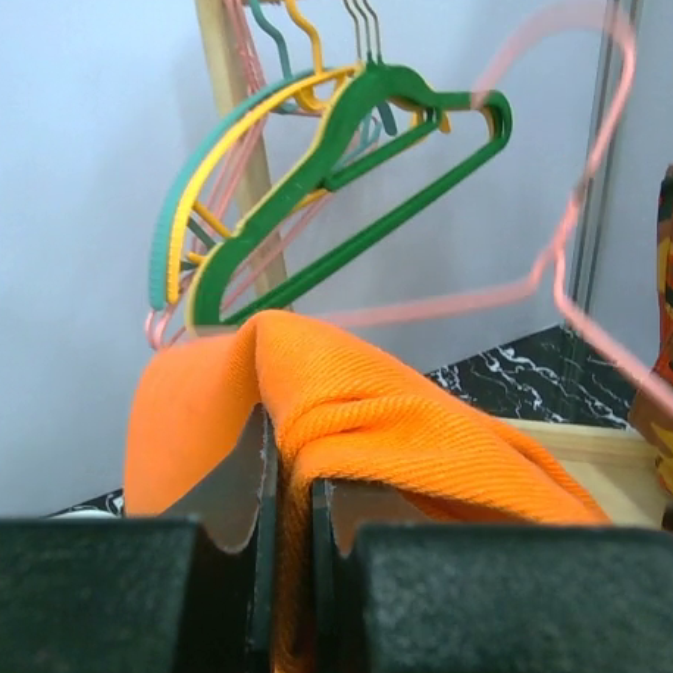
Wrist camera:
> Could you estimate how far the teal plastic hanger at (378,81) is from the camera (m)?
0.437
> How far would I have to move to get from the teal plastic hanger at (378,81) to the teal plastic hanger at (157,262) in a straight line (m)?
0.218
